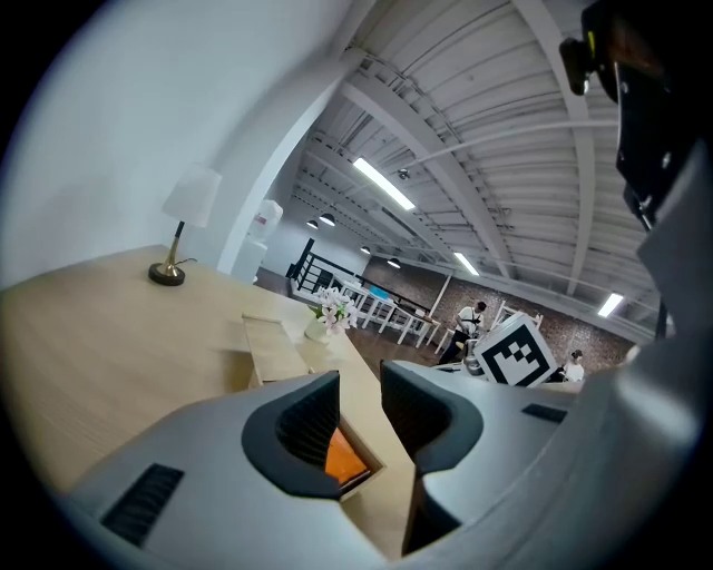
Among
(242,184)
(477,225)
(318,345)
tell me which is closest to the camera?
(318,345)

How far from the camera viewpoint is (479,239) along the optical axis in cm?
313.3

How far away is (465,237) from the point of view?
3.399m

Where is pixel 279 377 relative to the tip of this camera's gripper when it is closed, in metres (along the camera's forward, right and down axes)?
(0.143, -0.146, 0.113)

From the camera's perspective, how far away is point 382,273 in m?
4.932

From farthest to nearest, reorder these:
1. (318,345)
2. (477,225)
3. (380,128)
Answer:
(477,225) → (380,128) → (318,345)

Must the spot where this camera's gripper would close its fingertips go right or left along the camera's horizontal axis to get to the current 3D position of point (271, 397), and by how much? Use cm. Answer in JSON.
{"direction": "left", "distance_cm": 4.8}

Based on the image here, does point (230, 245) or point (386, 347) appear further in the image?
point (386, 347)

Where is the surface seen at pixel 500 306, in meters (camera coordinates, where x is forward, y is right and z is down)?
(3.542, 3.657, 0.627)

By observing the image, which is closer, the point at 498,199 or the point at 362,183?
the point at 498,199

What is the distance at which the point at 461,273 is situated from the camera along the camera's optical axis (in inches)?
170.35

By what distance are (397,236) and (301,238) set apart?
8.838 feet

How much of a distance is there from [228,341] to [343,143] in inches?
123.06

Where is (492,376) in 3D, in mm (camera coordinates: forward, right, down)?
(111, 117, 82)

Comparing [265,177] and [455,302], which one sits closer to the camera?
[265,177]

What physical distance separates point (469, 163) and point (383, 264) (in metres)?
3.519

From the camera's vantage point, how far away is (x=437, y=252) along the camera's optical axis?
434.8 centimetres

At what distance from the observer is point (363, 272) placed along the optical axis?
4.791 metres

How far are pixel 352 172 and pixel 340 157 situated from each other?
1.164ft

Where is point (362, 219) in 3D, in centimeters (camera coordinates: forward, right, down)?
(446.9, 11.6, -173.1)

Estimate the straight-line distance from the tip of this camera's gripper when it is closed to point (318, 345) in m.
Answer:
0.513

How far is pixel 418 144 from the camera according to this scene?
1459mm

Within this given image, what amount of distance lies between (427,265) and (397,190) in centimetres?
298.9

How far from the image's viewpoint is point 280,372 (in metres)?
0.268

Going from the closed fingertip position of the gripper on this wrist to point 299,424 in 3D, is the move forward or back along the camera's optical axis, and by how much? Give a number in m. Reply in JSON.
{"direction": "back", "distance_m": 0.048}

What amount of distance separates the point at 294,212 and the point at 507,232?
5.094 metres

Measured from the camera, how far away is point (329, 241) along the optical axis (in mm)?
4582
